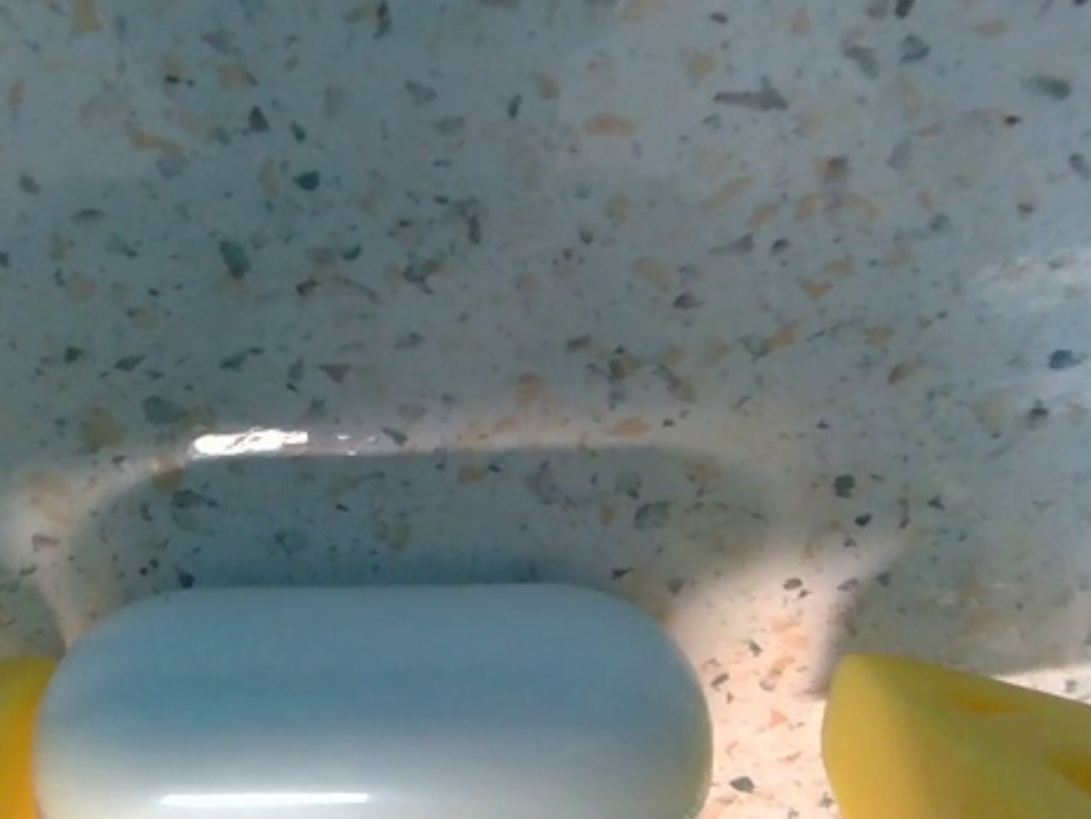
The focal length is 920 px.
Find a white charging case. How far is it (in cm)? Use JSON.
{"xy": [294, 749], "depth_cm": 7.3}
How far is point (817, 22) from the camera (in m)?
0.07
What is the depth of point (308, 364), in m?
0.08
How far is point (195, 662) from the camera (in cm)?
7.5
